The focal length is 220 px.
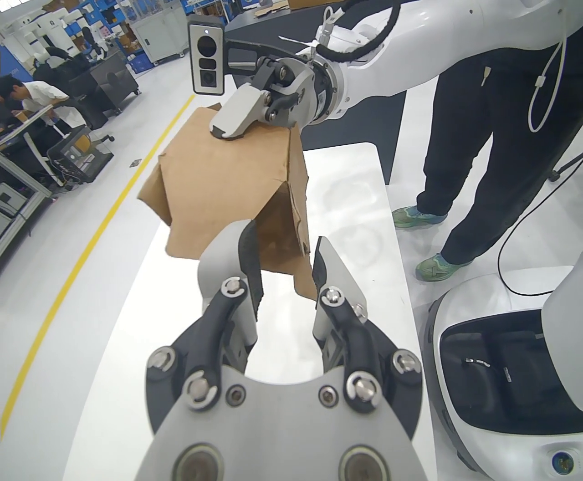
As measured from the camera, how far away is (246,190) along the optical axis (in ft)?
0.451

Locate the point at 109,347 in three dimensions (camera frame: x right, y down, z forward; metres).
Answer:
(-0.368, 0.219, 0.435)

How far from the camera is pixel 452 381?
59.7 centimetres

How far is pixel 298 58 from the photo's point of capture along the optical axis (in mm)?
212

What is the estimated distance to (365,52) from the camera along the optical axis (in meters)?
0.163

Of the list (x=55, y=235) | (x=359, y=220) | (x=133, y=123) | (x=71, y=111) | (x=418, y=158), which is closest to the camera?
(x=359, y=220)

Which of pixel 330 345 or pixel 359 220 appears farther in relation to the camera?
pixel 359 220

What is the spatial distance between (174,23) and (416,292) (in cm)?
602.9

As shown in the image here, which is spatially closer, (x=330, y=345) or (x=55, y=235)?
(x=330, y=345)

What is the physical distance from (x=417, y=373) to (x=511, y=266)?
1352 mm

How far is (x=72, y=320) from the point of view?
1.325 meters

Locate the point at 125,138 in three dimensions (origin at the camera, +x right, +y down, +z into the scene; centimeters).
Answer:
(-206.4, -136.6, 271.7)

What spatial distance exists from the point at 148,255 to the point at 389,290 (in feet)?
1.828

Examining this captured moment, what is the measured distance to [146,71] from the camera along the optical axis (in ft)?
14.574

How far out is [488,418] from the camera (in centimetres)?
50.8

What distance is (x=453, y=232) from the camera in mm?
869

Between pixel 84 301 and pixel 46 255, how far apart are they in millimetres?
899

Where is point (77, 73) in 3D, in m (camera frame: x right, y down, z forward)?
(-2.912, -2.392, 2.740)

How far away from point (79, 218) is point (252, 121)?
260.3cm

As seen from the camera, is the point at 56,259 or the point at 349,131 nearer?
the point at 349,131

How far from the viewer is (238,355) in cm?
8.1

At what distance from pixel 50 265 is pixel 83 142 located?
4.637 feet

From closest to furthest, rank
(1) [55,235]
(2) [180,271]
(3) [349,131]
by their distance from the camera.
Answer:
(2) [180,271]
(3) [349,131]
(1) [55,235]
